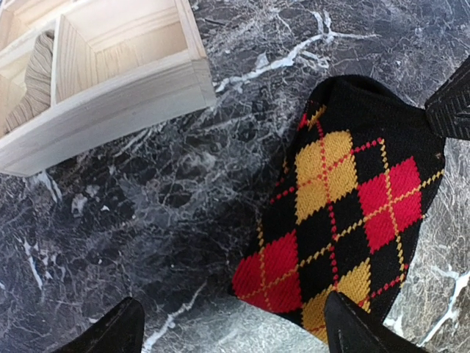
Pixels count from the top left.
If the beige sock near [34, 102] is your reference, is the argyle sock near [353, 195] up or down in this image? Answer in JSON.
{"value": "down"}
Which lateral direction increases the gripper's distance from the beige sock near [34, 102]? Answer in JSON.
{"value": "right"}
Judging by the photo, is the argyle sock near [353, 195] more to the left or more to the right than the beige sock near [34, 102]? Answer in JSON.
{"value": "right"}
